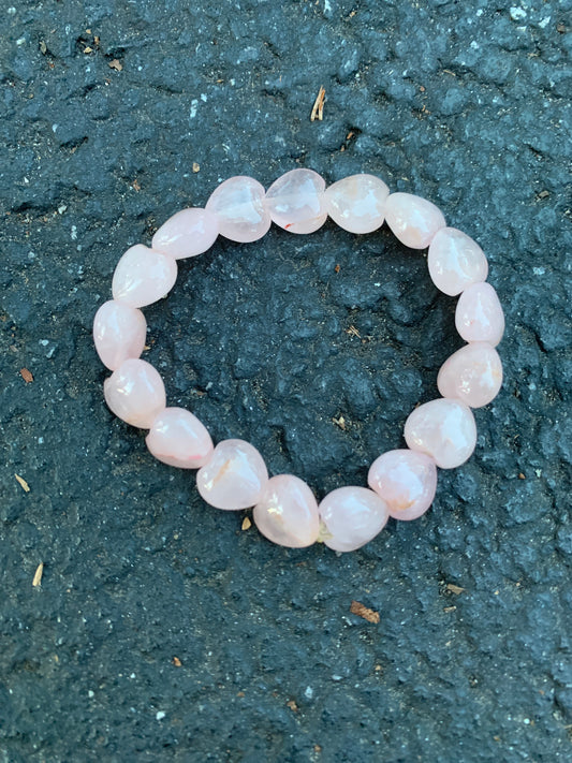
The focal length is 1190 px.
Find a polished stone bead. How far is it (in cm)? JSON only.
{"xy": [442, 431], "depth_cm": 21.2}
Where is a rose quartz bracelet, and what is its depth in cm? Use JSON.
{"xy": [242, 459], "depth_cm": 21.1}
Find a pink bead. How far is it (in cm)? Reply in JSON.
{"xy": [233, 475], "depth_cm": 21.0}
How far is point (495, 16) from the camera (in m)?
0.222
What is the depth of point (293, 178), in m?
0.217
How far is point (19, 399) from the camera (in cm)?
21.9
